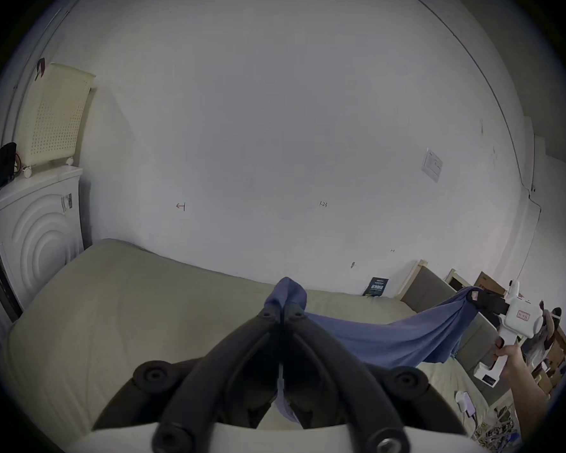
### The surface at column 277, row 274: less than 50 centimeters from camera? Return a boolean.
False

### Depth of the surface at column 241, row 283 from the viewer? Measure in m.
0.837 meters.

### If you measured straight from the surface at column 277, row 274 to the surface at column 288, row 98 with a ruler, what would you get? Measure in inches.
33.7 inches.

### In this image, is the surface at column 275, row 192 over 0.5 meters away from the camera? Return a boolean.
True

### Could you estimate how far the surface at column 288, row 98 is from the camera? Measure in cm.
65.2 centimeters.

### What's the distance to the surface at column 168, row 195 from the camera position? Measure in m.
0.716 meters.

